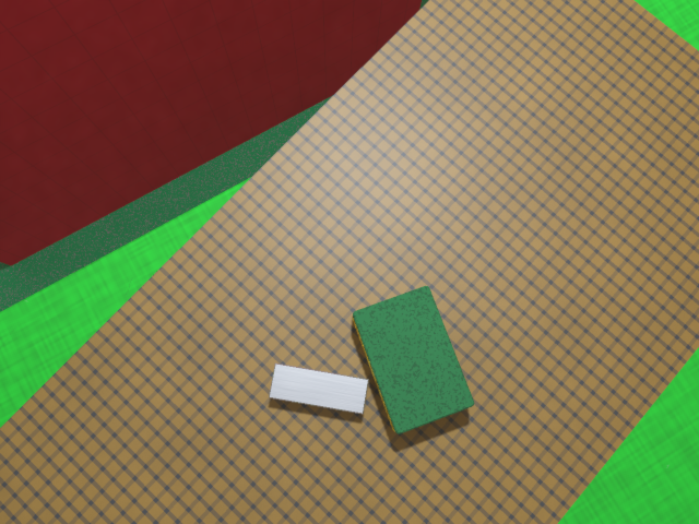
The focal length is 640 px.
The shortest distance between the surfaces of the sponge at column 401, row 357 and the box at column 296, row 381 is 4 millimeters.
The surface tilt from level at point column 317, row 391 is 0 deg.
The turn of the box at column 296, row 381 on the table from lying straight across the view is 10 deg.
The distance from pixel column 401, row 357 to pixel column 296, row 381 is 80 millimeters.
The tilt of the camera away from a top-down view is 11 deg.
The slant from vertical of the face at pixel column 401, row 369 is 90 deg.
